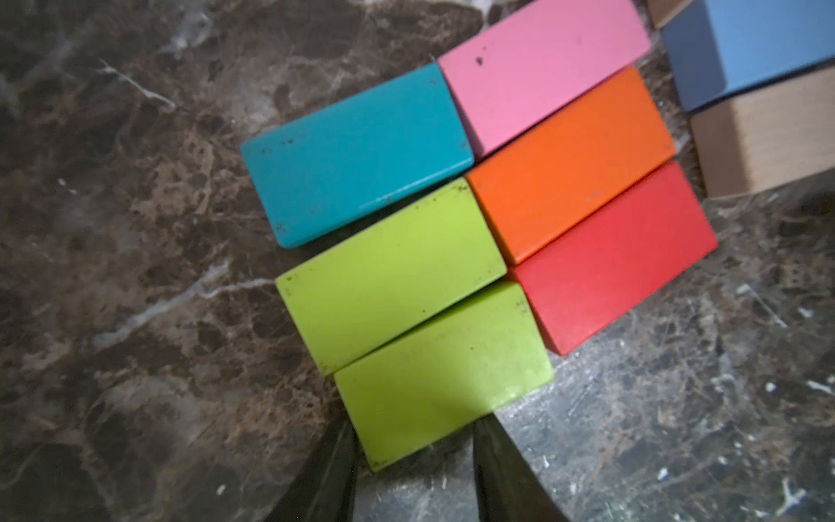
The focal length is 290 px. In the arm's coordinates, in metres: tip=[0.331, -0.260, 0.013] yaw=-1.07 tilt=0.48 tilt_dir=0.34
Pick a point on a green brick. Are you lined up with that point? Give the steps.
Green brick: pixel (398, 272)
Where the gripper would land: (414, 425)
Gap right in the picture: about -0.005 m
Gap up in the picture: about 0.047 m
Picture right, in the arm's axes = (cos(yaw), sin(yaw)) = (cos(-1.07), sin(-1.07)) = (0.480, -0.877)
Picture up, in the arm's axes = (-sin(yaw), cos(yaw)) = (0.877, 0.480)
Move = gap right * picture right + gap up * picture up = -0.005 * (0.480, -0.877) + 0.047 * (0.877, 0.480) = (0.039, 0.027) m
New position = tip + move = (0.331, -0.260) + (0.039, 0.027) = (0.370, -0.233) m
Length of the move = sqrt(0.039^2 + 0.027^2) = 0.047 m
Lined up (within 0.02 m)? 0.047 >= 0.02, so no
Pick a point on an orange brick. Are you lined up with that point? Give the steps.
Orange brick: pixel (604, 142)
Where the gripper would land: (414, 425)
Gap right in the picture: about 0.056 m
Gap up in the picture: about 0.083 m
Picture right, in the arm's axes = (cos(yaw), sin(yaw)) = (cos(-1.07), sin(-1.07)) = (0.480, -0.877)
Picture up, in the arm's axes = (-sin(yaw), cos(yaw)) = (0.877, 0.480)
Move = gap right * picture right + gap up * picture up = 0.056 * (0.480, -0.877) + 0.083 * (0.877, 0.480) = (0.100, -0.009) m
New position = tip + move = (0.331, -0.260) + (0.100, -0.009) = (0.431, -0.269) m
Length of the move = sqrt(0.100^2 + (-0.009)^2) = 0.100 m
Lined up (within 0.02 m)? 0.100 >= 0.02, so no
